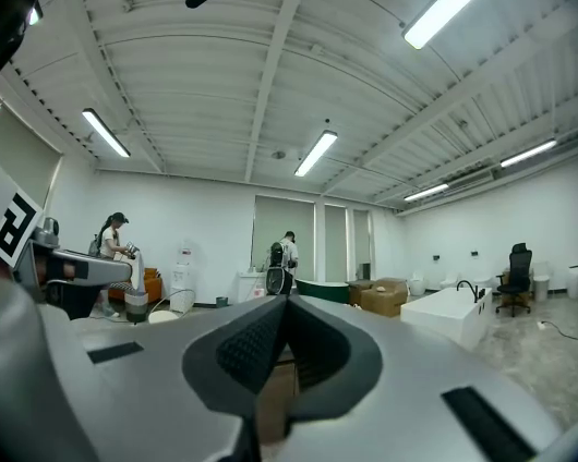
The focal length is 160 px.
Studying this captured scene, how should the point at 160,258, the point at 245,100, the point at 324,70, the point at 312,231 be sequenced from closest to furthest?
the point at 324,70
the point at 245,100
the point at 160,258
the point at 312,231

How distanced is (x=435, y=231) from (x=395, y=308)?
109.24 inches

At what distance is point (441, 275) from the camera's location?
3512 millimetres

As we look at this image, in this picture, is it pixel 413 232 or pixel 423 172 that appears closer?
pixel 423 172

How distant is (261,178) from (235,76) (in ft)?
7.67

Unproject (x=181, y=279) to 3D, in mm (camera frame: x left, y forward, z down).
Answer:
(1917, 2625, 896)

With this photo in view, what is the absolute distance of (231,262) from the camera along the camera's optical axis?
3.36 m

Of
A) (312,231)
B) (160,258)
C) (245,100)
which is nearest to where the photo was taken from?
(245,100)

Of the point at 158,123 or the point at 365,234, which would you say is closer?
the point at 158,123

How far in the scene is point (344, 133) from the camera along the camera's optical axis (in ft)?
6.96

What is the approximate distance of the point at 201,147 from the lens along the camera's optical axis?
8.185 ft

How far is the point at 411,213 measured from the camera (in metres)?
4.43

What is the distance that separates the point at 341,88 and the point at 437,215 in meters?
4.43

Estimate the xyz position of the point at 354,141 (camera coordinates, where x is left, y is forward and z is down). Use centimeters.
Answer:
(-104.8, 226.9, -141.3)

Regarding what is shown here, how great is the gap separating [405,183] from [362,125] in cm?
209.5

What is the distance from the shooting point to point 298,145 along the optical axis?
2.48 metres

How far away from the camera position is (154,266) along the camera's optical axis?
282.9 centimetres

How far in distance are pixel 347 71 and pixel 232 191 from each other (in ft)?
10.33

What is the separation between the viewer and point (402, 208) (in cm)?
474.0

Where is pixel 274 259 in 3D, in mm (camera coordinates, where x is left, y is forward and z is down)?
(245, 2728, 484)

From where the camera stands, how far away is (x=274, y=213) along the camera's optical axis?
12.827 feet

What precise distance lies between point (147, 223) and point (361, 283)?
4.83 metres

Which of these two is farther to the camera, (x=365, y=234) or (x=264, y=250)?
(x=365, y=234)
